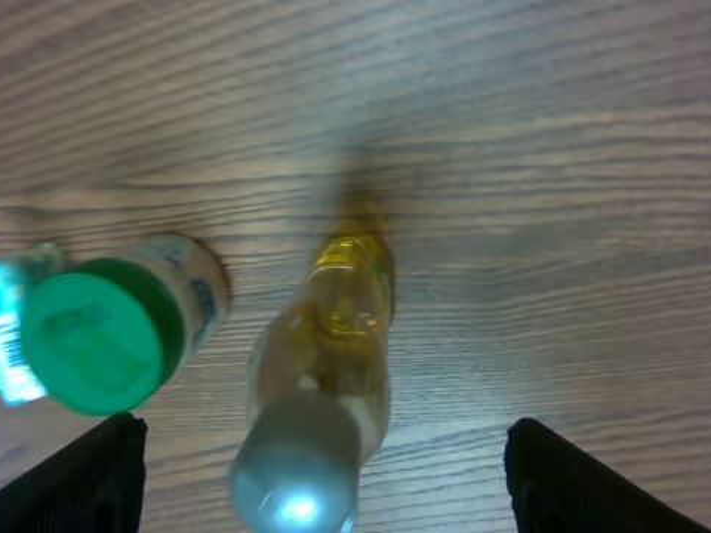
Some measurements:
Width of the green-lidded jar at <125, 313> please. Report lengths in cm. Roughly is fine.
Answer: Around 6 centimetres across.
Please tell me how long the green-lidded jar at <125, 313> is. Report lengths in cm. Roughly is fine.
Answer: I'd guess 10 centimetres.
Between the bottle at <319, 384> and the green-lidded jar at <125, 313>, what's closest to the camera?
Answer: It's the bottle.
